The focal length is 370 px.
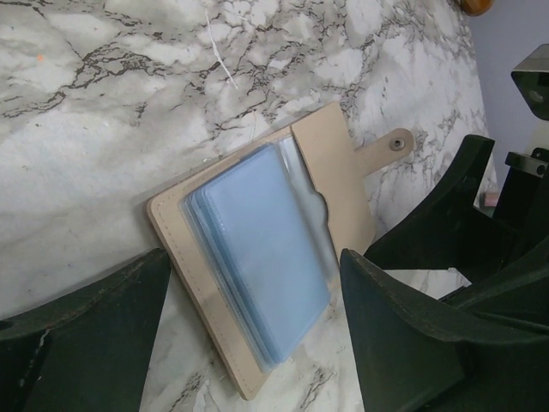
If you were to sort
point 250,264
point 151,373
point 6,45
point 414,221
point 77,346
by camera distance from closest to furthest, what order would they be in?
point 77,346 < point 6,45 < point 151,373 < point 250,264 < point 414,221

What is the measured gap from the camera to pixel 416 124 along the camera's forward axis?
1.245 ft

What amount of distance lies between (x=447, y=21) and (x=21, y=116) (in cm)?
54.2

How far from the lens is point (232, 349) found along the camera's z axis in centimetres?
16.5

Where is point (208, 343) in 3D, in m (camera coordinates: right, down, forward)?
(-0.030, 0.062, 0.166)

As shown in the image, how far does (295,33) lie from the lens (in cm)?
23.6

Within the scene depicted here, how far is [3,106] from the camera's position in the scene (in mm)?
115

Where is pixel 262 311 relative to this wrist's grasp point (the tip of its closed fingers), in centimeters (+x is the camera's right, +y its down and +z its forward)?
(0.4, 2.8, 2.3)

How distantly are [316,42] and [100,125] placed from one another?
169mm

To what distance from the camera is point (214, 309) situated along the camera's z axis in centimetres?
16.1

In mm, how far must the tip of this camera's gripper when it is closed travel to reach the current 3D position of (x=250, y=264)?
21

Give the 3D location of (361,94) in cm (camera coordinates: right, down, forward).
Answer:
(6.9, -8.8, 29.7)

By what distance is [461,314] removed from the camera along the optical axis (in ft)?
0.276

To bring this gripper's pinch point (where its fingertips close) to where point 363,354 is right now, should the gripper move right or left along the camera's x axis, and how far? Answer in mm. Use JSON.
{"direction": "right", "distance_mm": 36}

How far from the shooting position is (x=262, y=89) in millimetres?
208

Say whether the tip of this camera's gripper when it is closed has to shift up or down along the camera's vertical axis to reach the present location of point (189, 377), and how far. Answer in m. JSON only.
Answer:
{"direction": "down", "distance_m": 0.053}

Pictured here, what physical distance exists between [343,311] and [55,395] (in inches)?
8.08

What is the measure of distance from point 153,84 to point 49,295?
0.091m

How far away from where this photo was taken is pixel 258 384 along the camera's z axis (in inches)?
6.95

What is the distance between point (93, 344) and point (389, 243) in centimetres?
21.7

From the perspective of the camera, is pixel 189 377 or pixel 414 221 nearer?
pixel 189 377

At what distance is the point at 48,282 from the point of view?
4.74 inches

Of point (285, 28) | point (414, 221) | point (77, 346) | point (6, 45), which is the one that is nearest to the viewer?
point (77, 346)

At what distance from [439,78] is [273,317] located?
39.7 centimetres

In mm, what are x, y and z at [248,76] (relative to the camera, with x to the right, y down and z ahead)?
(-14, -69, 200)

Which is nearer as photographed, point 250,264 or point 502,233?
point 250,264

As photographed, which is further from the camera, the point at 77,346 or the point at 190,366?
the point at 190,366
